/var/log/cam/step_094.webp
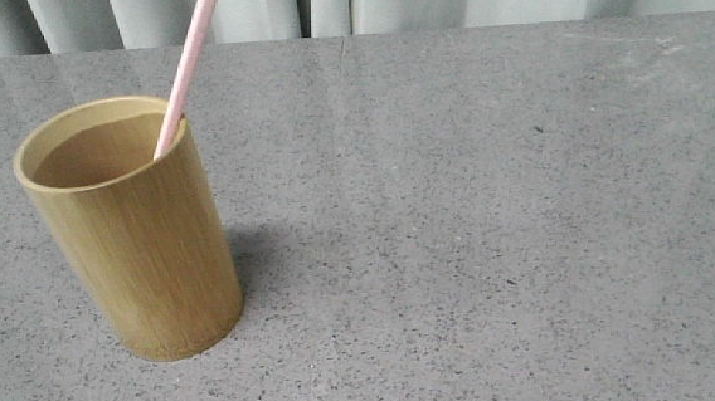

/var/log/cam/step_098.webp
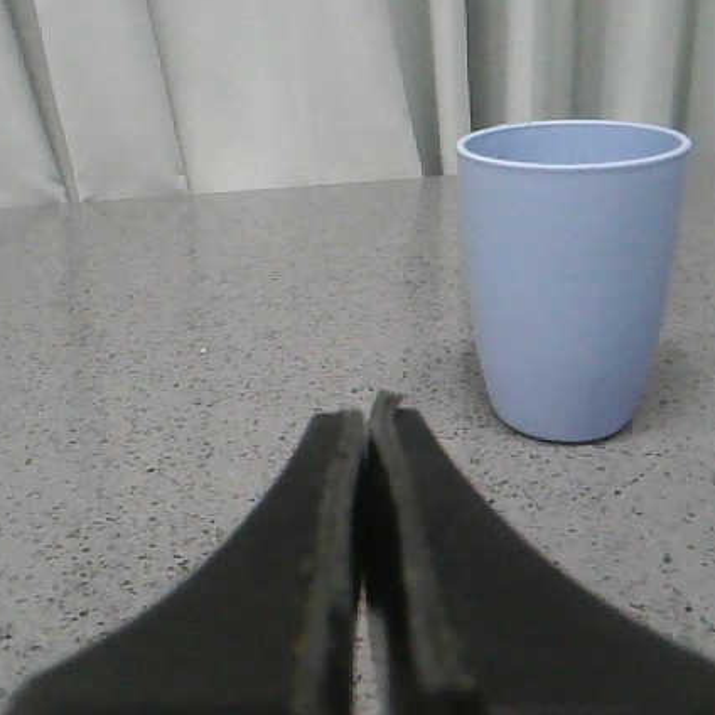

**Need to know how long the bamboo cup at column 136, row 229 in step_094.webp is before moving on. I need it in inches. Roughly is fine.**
Estimated 6 inches.

